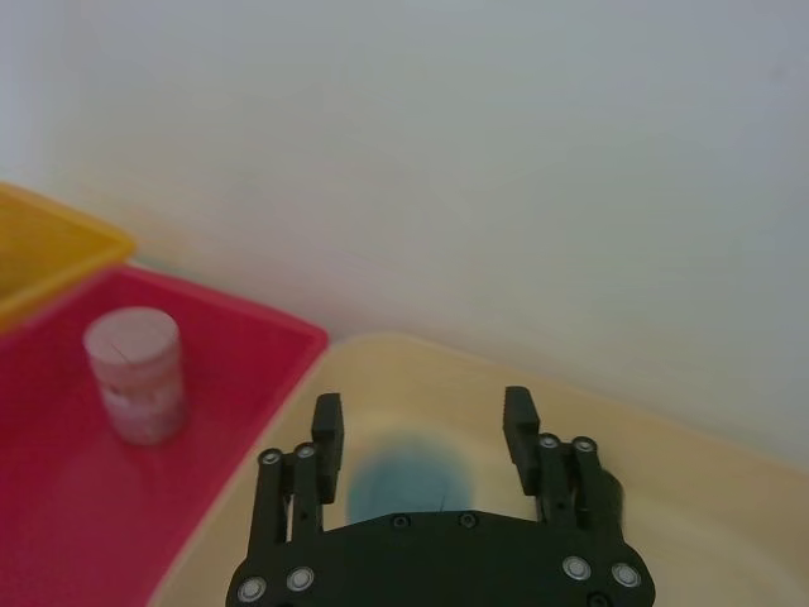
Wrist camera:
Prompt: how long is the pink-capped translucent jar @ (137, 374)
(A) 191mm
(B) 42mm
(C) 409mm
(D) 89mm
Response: D

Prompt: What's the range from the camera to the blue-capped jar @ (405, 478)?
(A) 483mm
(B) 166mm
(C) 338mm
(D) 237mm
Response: C

